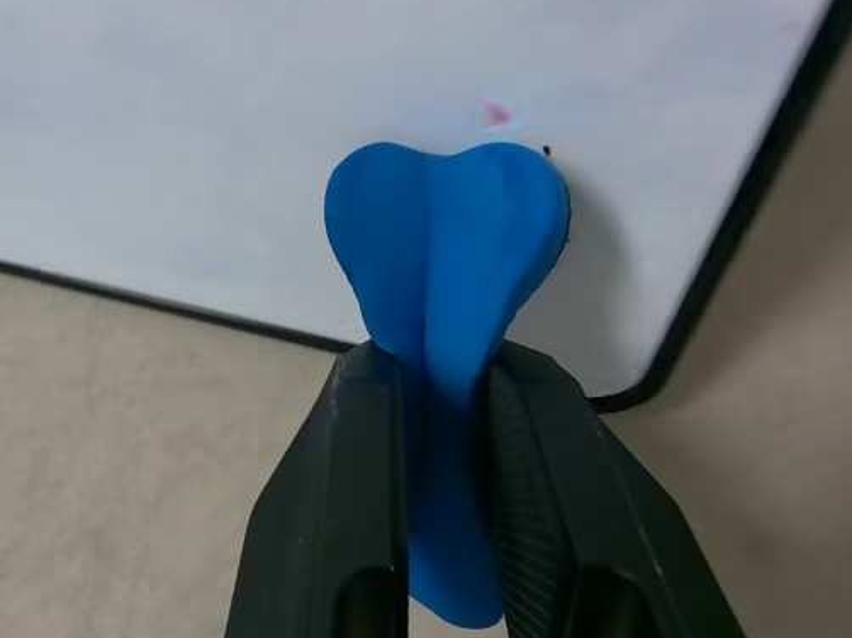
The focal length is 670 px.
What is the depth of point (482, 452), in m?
0.089
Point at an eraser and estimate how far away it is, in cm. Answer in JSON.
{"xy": [448, 274], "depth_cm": 9.2}
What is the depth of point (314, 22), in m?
0.098
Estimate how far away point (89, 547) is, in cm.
13.4
